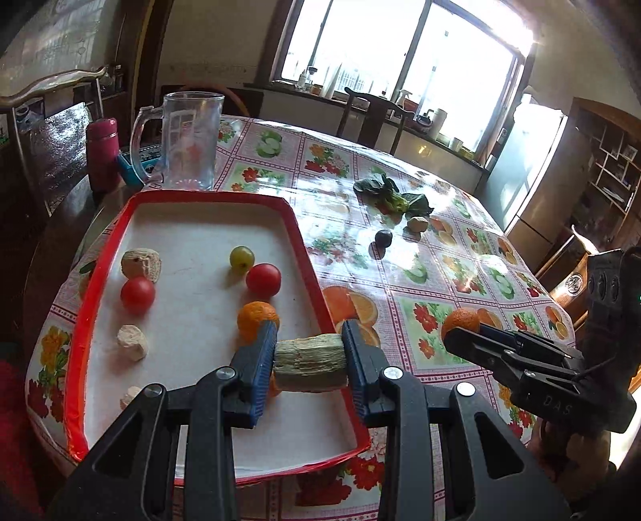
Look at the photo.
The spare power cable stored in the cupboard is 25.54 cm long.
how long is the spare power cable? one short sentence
The spare power cable is 25.54 cm long.
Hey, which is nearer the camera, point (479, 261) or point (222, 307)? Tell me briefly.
Closer: point (222, 307)
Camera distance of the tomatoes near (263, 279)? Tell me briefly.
8.5 in, roughly.
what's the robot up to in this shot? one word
Grasping
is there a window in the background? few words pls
Yes, there is.
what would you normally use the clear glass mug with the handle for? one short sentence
It's normally used for holding and drinking beverages.
